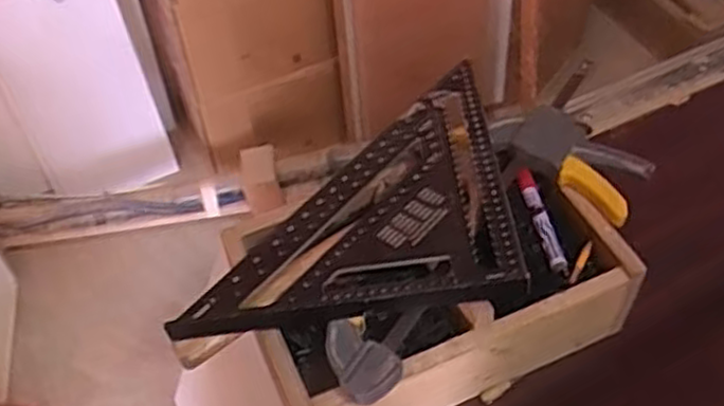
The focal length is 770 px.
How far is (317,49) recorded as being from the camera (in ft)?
5.365

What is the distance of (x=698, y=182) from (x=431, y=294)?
449mm

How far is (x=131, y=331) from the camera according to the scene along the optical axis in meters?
1.578

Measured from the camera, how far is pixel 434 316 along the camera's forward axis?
0.707 metres

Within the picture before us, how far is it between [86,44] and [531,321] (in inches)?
49.06

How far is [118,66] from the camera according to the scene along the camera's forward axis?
1.659 metres

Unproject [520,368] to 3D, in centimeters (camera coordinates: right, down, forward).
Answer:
(15.2, 15.9, 73.8)

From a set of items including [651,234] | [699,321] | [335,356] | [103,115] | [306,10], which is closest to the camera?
[335,356]

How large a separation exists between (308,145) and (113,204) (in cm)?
45.8

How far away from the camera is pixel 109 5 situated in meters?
1.553

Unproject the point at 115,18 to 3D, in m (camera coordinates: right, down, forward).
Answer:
(-0.505, -0.379, 1.575)

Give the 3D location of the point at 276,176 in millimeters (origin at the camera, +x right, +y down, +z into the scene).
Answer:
(-178, -56, 1605)

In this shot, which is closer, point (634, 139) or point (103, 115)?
point (634, 139)

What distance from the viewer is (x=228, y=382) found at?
0.930 m

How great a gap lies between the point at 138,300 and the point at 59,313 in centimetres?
17.5

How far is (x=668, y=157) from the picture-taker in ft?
3.049

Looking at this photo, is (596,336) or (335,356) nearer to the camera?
(335,356)

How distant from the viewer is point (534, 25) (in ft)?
4.927

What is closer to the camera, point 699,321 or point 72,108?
point 699,321

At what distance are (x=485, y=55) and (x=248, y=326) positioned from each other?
49.48 inches

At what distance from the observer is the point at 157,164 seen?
1.814 meters

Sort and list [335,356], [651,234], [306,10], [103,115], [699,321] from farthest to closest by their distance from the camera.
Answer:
[103,115] → [306,10] → [651,234] → [699,321] → [335,356]

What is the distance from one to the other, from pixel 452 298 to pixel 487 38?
1209mm
